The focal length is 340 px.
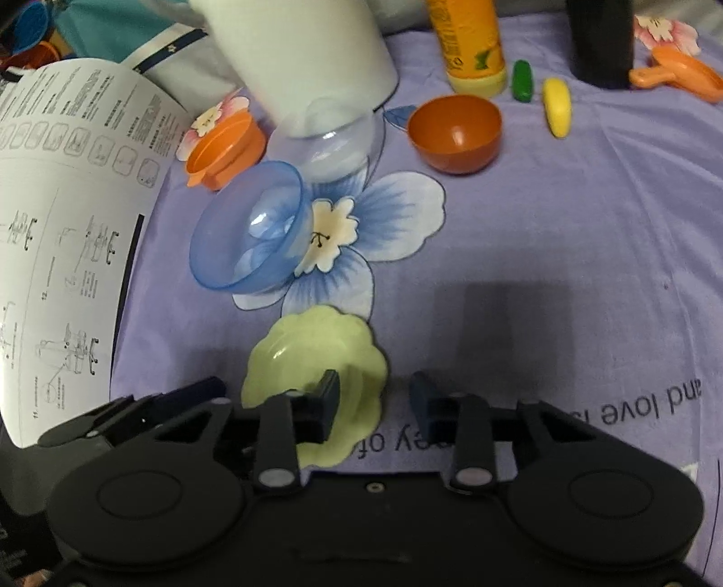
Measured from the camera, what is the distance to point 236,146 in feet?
0.931

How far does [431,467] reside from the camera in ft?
0.493

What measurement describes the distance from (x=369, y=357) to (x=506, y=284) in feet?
0.281

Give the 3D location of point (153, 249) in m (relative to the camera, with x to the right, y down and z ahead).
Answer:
(-0.249, -0.055, 0.319)

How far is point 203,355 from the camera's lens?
236 mm

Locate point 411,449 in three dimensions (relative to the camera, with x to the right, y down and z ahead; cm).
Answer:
(1.9, 7.7, 15.7)

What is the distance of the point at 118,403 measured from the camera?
0.508 feet

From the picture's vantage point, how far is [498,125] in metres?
0.186

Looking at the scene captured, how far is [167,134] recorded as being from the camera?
393 millimetres

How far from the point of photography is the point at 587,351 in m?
0.145

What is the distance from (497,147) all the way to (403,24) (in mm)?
247

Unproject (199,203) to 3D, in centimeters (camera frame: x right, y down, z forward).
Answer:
(-19.2, -10.4, 32.4)

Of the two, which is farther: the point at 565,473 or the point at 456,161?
the point at 456,161

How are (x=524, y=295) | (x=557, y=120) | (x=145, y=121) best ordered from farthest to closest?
(x=145, y=121), (x=557, y=120), (x=524, y=295)

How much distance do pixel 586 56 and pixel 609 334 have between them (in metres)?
0.244

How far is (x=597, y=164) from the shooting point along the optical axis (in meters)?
0.182

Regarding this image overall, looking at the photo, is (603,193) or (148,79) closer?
(603,193)

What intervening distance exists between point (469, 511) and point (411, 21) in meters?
0.428

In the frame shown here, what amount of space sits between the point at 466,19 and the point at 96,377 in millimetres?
501

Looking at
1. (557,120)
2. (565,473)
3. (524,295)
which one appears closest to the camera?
(565,473)

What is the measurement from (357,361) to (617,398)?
140 mm

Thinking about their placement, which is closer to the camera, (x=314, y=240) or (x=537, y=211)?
(x=537, y=211)

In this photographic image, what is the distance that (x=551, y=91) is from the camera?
0.189 metres
